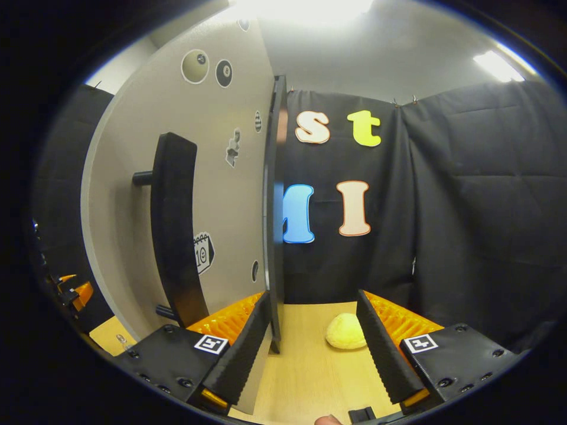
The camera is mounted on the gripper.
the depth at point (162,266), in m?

0.101 metres

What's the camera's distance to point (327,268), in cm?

78.0 centimetres

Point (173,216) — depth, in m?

0.117 metres

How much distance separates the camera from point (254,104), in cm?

26.5 centimetres

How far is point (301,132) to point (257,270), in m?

0.780 metres

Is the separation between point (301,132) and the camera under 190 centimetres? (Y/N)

Y

